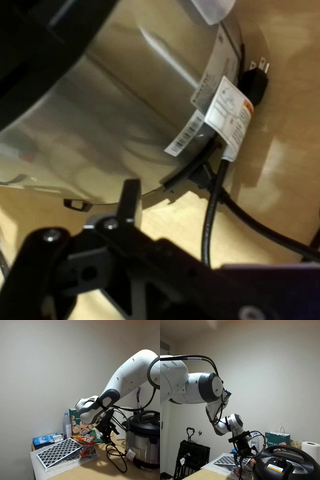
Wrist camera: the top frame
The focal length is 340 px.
### Is the spot at pixel (104, 310) more in the foreground than the spot at pixel (96, 246)?
Options: Yes | No
No

### Is the spot at pixel (60, 123) more distant from the camera than 4.7 in?
Options: No | Yes
Yes

### Work out whether the spot at pixel (164, 109) or the spot at pixel (159, 43) is the more distant one.
Options: the spot at pixel (164, 109) | the spot at pixel (159, 43)
the spot at pixel (164, 109)

### Between the spot at pixel (132, 296) and the spot at pixel (236, 123), what's closest to the camera?
Options: the spot at pixel (132, 296) | the spot at pixel (236, 123)
the spot at pixel (132, 296)

### Report the point-to-point distance between the spot at pixel (60, 123) and the spot at pixel (236, 123).
Options: 5.7 in | 11.7 in
5.7 in

